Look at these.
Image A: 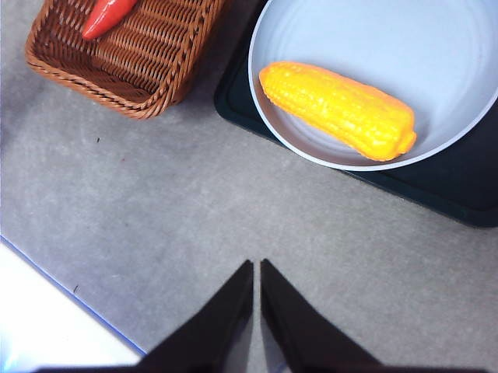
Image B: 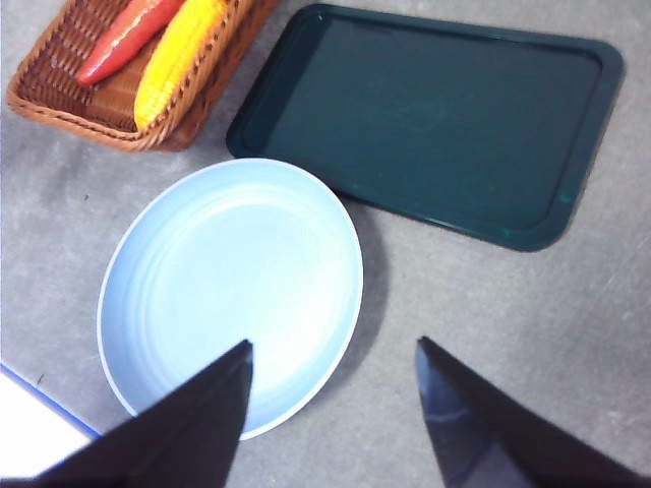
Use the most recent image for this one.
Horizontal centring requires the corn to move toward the right.
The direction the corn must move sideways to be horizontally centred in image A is left.
